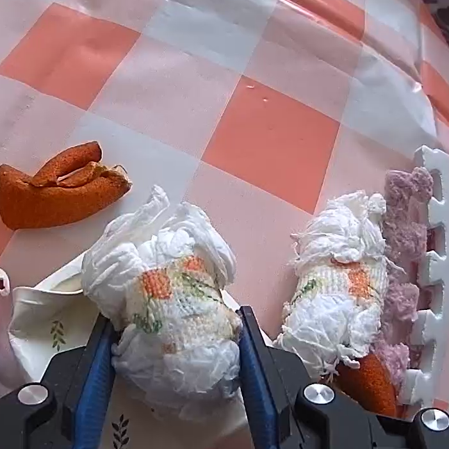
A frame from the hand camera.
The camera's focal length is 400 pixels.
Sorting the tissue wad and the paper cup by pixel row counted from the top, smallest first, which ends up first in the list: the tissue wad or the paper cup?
the tissue wad
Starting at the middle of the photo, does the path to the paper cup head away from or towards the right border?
away from
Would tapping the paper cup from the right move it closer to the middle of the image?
no
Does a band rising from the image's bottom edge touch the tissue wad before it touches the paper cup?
no
